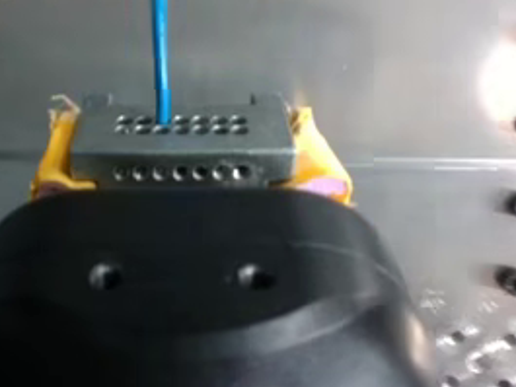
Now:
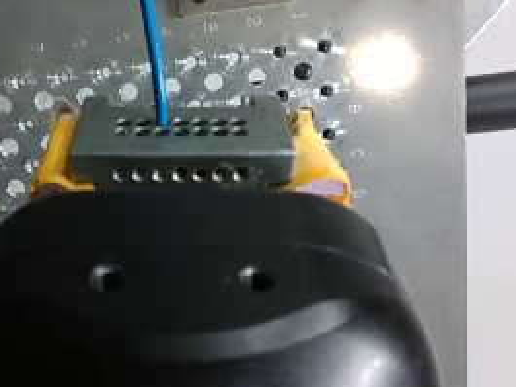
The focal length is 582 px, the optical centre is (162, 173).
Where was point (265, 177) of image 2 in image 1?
moved
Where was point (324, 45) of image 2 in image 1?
out of view
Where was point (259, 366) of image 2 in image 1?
on the gripper
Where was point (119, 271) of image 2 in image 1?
on the gripper
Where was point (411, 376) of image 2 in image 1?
on the gripper
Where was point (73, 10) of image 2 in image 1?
out of view
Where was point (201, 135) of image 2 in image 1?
moved
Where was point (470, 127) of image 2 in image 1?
out of view
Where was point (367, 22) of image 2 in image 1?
out of view
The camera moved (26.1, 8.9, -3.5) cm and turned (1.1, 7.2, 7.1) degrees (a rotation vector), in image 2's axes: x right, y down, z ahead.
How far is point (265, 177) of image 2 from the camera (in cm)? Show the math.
Same point in image 1: it moved, so can't triangulate
Depth ≈ 11.4 cm
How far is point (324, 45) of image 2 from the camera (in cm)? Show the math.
Same point in image 1: out of view, so can't triangulate
Depth ≈ 26.5 cm
